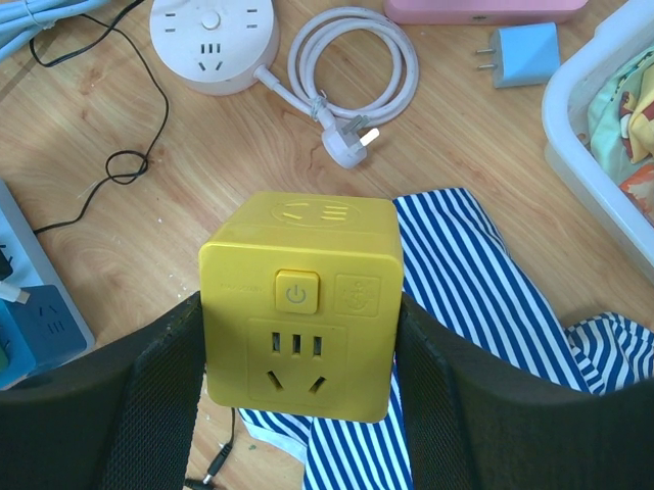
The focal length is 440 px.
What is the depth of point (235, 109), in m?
0.37
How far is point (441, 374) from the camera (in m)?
0.09
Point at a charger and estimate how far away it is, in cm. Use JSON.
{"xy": [523, 45], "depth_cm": 33.3}
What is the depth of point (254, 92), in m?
0.37
